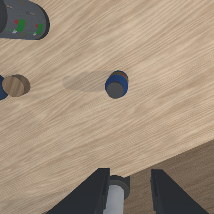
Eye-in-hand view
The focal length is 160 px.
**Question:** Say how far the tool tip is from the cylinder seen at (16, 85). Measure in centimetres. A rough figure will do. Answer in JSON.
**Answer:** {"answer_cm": 35}

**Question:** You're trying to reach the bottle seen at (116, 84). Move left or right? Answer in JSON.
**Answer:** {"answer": "left"}

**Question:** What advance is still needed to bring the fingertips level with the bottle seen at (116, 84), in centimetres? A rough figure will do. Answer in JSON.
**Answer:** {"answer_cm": 18}

